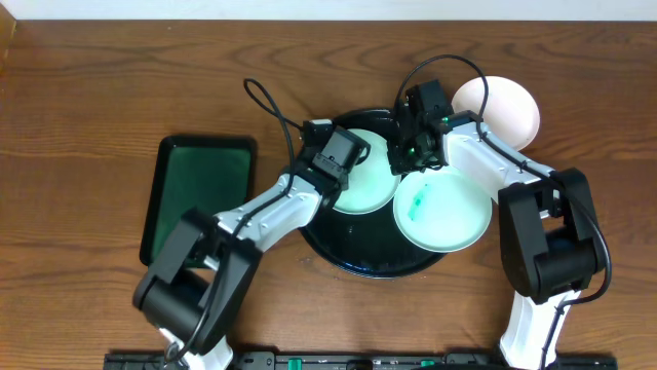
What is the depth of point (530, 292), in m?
0.509
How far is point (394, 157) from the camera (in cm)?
85.6
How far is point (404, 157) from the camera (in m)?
0.860
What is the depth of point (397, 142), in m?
0.862
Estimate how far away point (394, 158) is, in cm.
85.6
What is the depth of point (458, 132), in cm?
66.1
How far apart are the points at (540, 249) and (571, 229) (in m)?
0.054
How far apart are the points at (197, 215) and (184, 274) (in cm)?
6.5
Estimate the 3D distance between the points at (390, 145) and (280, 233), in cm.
35.9
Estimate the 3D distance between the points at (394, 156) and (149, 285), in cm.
51.3
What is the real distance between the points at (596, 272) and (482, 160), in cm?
17.9
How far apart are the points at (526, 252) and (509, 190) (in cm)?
6.7
